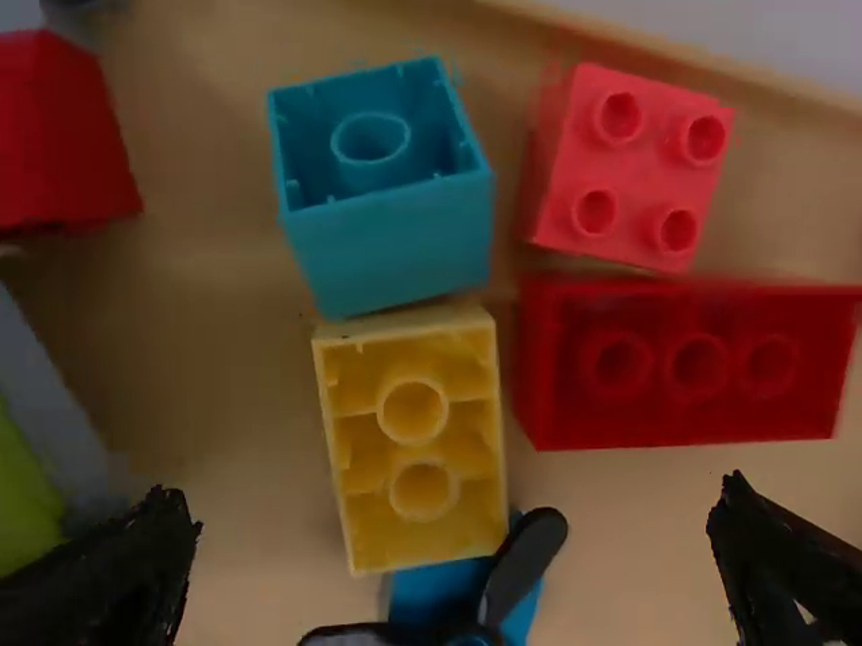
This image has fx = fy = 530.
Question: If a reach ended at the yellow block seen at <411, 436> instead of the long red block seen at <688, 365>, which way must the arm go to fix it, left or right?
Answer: Right.

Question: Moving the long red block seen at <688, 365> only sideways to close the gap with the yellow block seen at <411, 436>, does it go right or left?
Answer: Left.

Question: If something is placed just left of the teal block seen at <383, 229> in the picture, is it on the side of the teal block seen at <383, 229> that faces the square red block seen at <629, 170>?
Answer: No.

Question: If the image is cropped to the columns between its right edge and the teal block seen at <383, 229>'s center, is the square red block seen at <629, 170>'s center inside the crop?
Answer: Yes.

